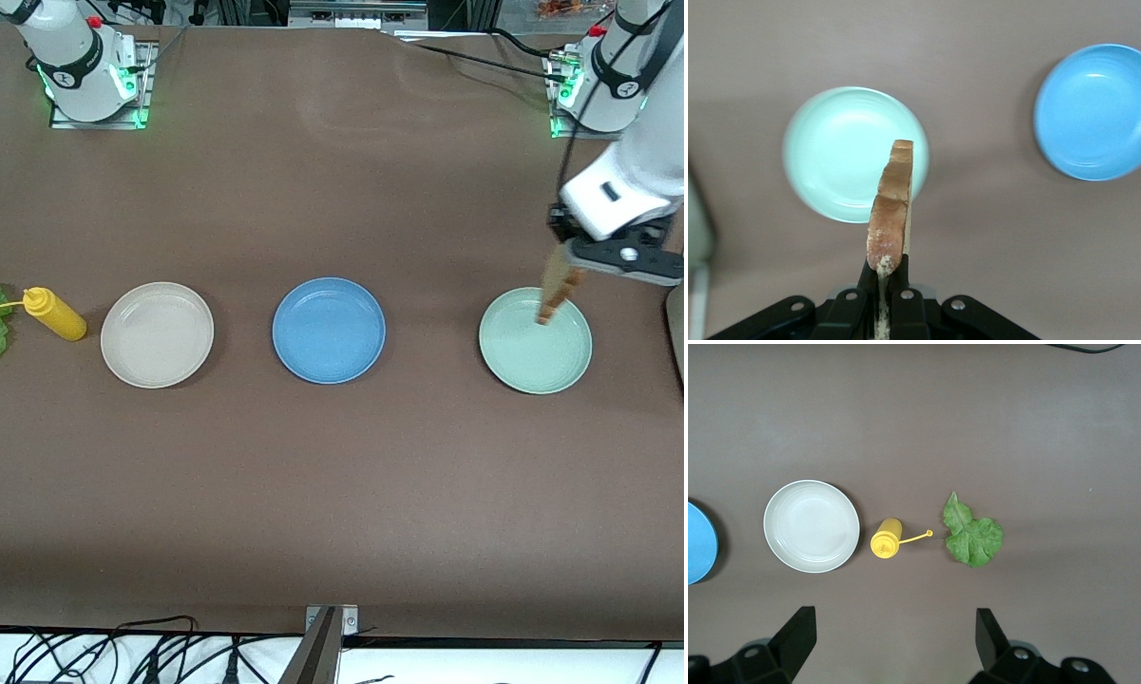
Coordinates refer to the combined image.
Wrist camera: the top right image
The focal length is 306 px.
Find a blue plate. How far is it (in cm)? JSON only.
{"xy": [1096, 112], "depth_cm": 45.8}
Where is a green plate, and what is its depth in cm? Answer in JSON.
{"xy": [840, 153], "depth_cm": 46.7}
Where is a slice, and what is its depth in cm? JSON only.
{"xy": [891, 212], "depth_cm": 14.1}
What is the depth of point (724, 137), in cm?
46.3
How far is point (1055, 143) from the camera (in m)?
0.459
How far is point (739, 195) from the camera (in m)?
0.479
